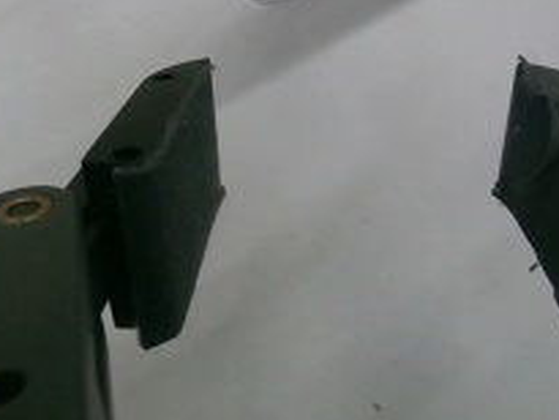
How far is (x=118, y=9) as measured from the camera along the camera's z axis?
177 millimetres

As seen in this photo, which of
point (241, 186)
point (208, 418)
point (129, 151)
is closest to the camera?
point (129, 151)

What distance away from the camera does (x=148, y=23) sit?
0.175 meters

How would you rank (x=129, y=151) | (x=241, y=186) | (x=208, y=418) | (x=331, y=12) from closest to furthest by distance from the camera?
1. (x=129, y=151)
2. (x=208, y=418)
3. (x=241, y=186)
4. (x=331, y=12)

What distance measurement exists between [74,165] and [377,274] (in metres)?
0.082

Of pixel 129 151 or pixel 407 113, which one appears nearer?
pixel 129 151

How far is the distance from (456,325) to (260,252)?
0.049m

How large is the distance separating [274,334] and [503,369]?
0.169 ft

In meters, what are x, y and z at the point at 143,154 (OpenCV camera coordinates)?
(-0.018, -0.008, 0.081)

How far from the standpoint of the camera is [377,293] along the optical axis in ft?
0.455

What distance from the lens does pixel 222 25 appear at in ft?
0.567

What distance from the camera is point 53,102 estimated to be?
6.48 inches

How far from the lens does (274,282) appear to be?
141 millimetres

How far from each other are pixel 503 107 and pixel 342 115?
0.044 meters

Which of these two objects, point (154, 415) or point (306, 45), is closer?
point (154, 415)

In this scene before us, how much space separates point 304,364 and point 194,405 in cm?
2.5

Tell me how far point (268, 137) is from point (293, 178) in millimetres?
14

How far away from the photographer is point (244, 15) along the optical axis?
0.571ft

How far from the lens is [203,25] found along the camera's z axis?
17.3 centimetres

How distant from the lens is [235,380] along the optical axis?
133mm

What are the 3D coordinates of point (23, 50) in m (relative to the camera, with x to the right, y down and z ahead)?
(-0.074, -0.046, 0.173)

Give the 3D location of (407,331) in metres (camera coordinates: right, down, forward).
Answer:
(0.029, 0.027, 0.135)

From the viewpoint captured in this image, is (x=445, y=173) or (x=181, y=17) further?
(x=181, y=17)
